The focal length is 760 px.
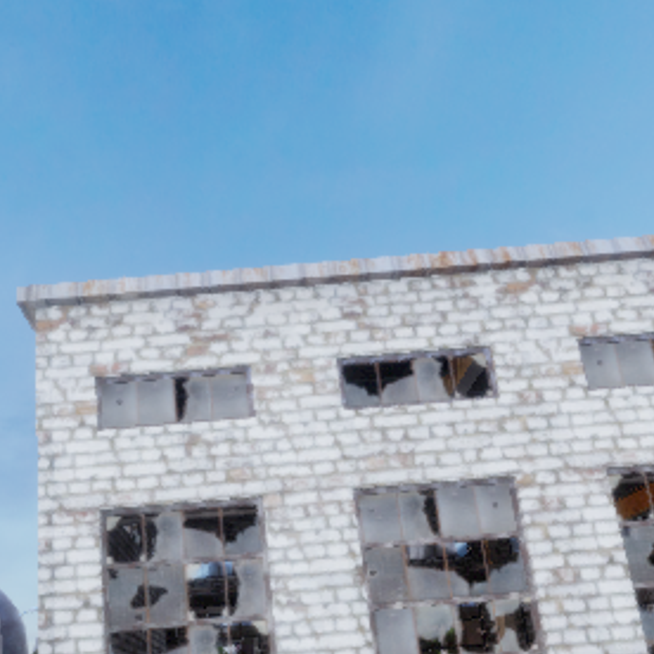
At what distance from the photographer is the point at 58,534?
40.6 ft

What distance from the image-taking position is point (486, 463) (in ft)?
45.0

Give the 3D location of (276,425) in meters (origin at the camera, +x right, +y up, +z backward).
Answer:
(-0.96, -1.84, -13.68)

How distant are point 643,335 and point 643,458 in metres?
2.50

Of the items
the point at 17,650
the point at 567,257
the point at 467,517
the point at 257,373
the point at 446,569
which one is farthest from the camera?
the point at 467,517

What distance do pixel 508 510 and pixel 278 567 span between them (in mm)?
21675

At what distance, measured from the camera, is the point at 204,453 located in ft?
43.7

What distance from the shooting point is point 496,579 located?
2974 cm

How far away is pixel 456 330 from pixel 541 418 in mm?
2253

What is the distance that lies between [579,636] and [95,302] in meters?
10.5

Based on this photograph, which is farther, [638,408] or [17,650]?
[638,408]

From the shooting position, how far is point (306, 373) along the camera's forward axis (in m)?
14.2

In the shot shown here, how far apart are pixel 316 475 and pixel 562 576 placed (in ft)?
14.9

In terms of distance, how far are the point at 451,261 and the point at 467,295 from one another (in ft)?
2.31

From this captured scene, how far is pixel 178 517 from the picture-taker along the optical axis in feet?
45.0

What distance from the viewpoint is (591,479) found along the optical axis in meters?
13.7

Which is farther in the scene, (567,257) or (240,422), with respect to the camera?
(567,257)

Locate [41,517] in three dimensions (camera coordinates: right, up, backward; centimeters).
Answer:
(-503, -334, -1248)

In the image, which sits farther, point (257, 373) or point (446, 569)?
point (446, 569)

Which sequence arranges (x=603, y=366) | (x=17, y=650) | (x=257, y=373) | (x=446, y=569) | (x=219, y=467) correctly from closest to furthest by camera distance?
(x=17, y=650)
(x=219, y=467)
(x=257, y=373)
(x=603, y=366)
(x=446, y=569)

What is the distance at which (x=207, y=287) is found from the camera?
1460cm

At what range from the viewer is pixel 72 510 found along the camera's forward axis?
41.3 feet

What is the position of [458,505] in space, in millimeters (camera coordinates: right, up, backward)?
(5455, -7709, -32006)
